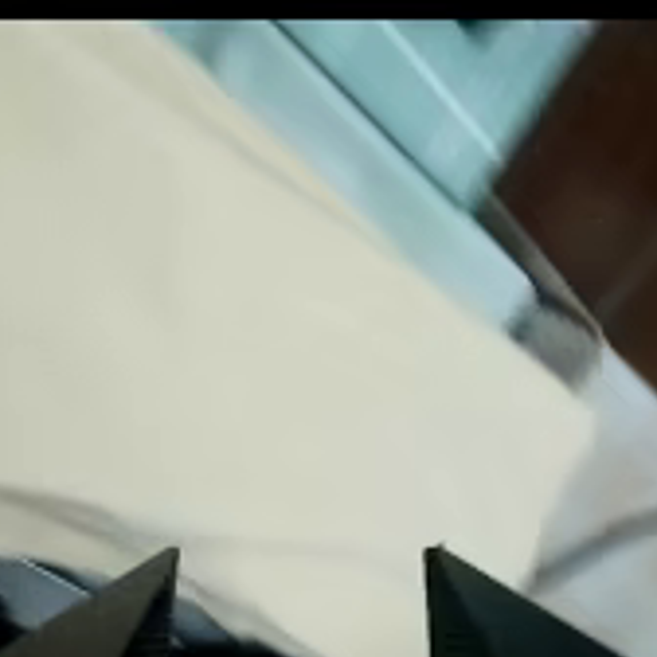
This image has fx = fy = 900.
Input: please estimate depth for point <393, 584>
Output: 0.444 m
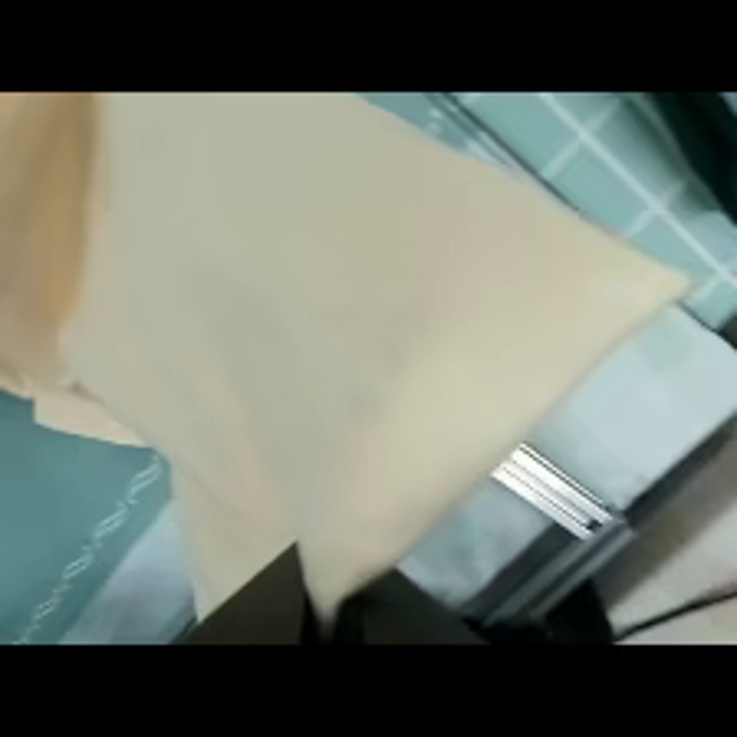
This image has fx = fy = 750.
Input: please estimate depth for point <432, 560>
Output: 0.440 m
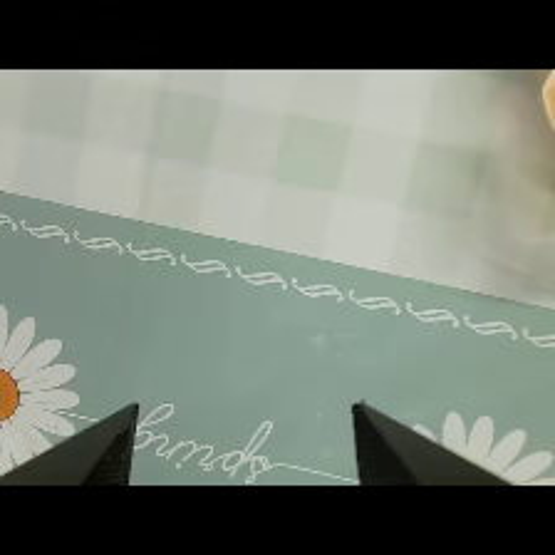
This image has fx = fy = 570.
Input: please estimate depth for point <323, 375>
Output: 0.355 m
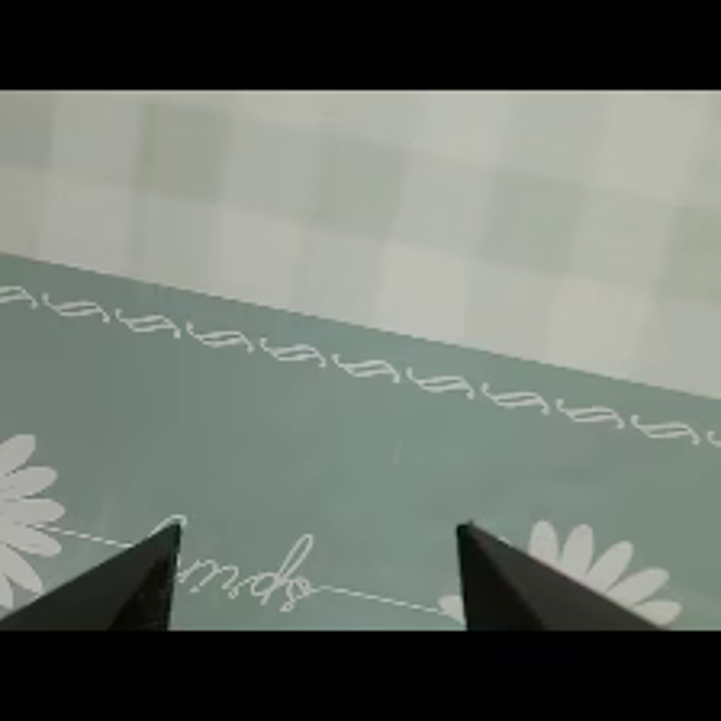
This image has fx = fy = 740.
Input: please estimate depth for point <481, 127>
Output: 0.319 m
